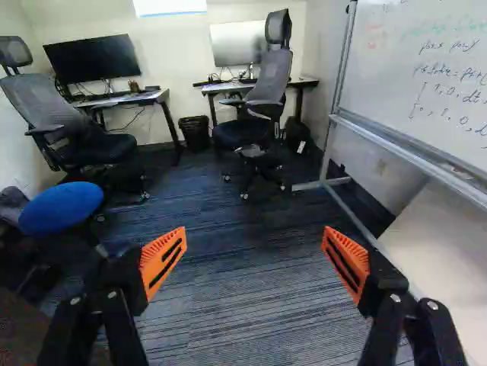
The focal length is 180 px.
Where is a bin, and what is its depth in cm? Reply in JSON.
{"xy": [195, 133], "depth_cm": 230.4}
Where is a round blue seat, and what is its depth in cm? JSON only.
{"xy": [63, 207], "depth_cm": 78.7}
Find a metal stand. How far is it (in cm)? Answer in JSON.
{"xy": [415, 152], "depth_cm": 72.9}
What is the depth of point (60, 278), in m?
1.094
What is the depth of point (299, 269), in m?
1.082
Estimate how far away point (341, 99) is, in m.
1.157
